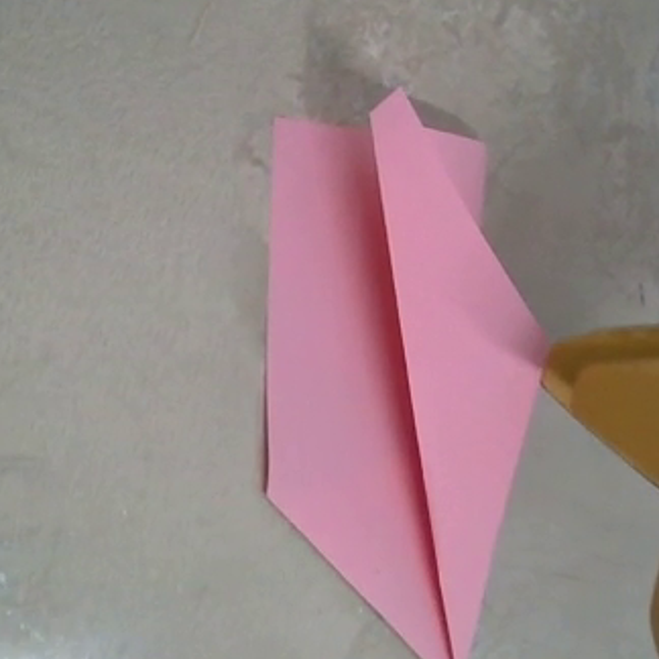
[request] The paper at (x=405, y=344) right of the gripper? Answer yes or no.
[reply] yes
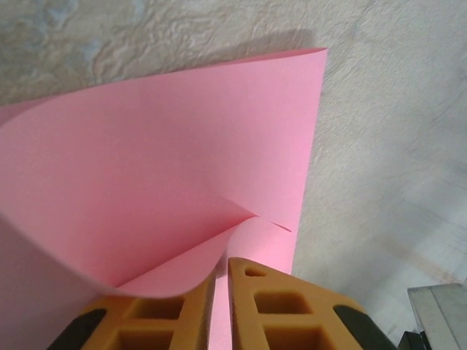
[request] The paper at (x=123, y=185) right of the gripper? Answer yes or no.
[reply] no
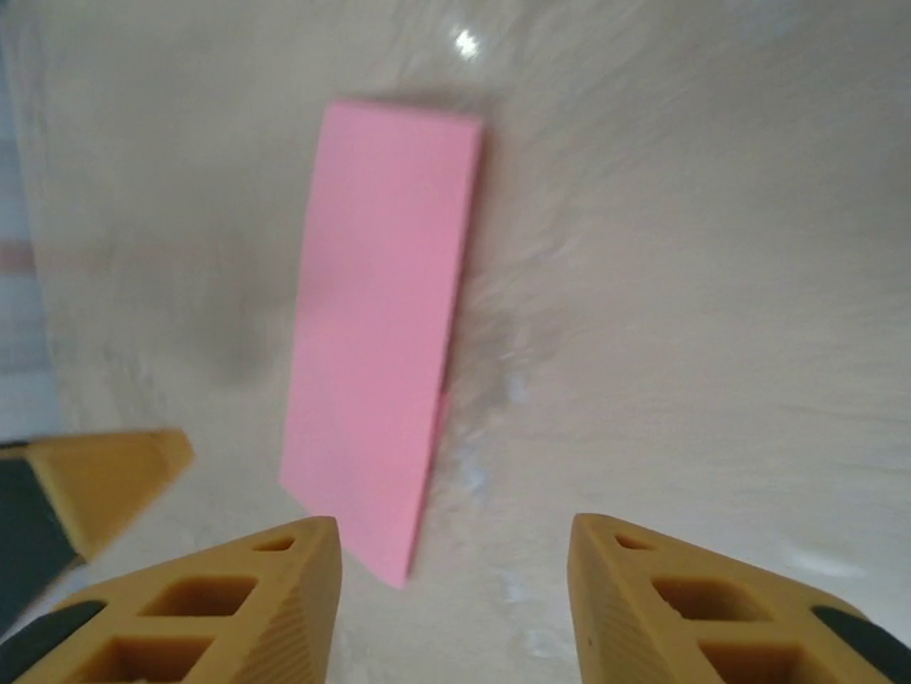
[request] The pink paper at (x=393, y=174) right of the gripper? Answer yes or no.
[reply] no
